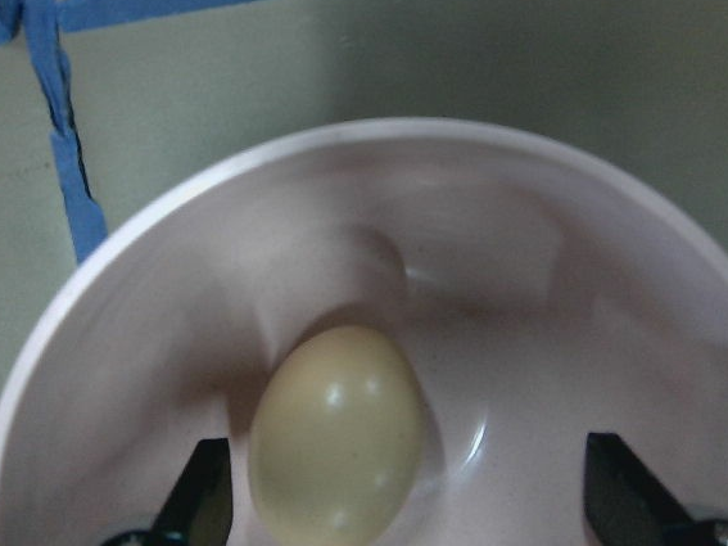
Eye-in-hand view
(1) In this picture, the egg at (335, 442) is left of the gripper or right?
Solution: left
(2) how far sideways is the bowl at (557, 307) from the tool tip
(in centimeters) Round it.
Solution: right 4
